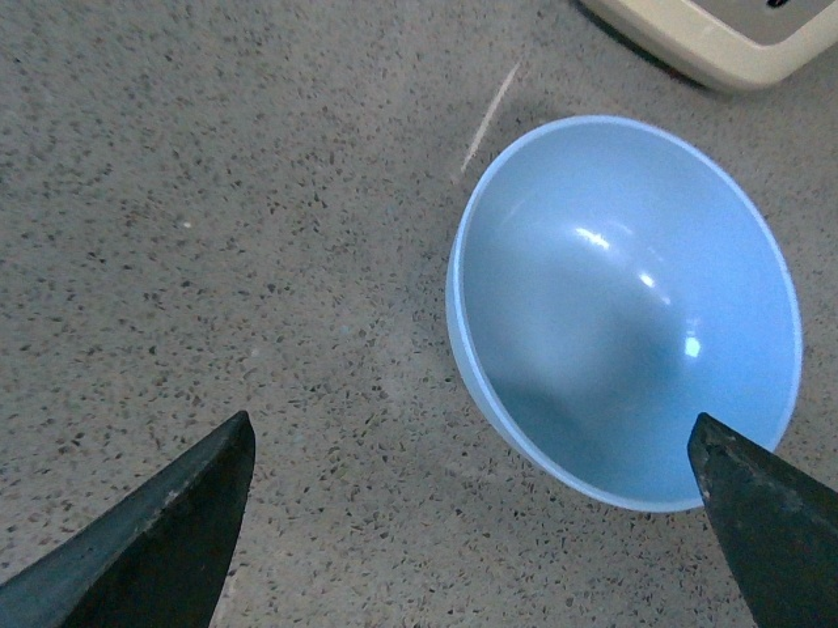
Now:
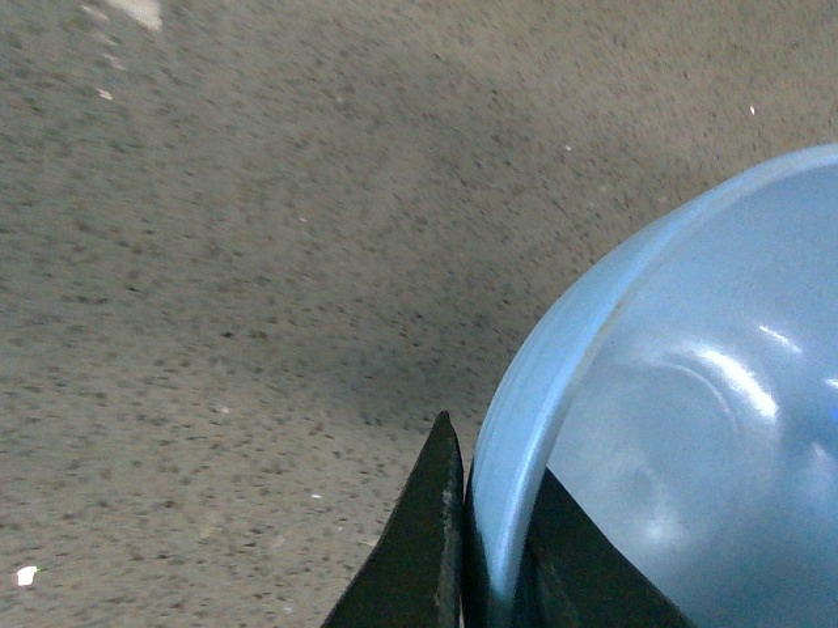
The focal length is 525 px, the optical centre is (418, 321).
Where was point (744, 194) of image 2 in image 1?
moved
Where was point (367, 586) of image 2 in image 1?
on the gripper
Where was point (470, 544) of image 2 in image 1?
on the gripper
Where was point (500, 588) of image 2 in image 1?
on the gripper
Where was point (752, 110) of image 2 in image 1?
out of view
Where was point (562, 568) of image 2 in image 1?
on the gripper
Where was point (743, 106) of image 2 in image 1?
out of view
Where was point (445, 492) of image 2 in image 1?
on the gripper
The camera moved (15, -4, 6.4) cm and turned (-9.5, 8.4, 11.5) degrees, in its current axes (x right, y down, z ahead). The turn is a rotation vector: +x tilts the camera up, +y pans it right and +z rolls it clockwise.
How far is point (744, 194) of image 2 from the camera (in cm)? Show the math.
In image 1: it moved, so can't triangulate
Estimated depth ≈ 7.1 cm
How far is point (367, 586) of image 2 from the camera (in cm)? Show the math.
In image 1: it moves with the camera, so can't triangulate
Estimated depth ≈ 6.1 cm
